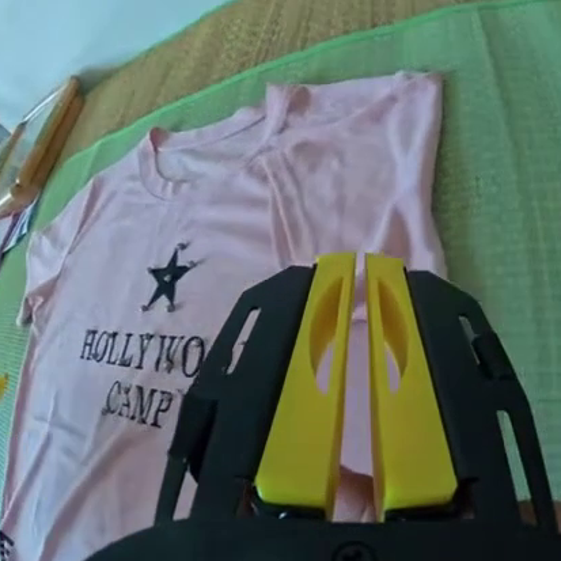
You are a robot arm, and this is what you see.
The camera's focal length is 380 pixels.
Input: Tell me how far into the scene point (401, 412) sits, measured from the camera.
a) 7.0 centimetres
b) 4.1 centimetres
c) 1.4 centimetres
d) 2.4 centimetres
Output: a
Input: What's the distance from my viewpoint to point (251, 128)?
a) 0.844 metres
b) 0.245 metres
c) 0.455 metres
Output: c
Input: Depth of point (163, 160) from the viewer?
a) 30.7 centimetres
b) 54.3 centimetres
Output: b
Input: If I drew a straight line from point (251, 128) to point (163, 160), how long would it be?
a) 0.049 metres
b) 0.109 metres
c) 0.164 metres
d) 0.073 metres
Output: c
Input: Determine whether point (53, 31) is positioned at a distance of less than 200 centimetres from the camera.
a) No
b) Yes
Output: b
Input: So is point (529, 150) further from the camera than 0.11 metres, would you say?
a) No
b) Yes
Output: b
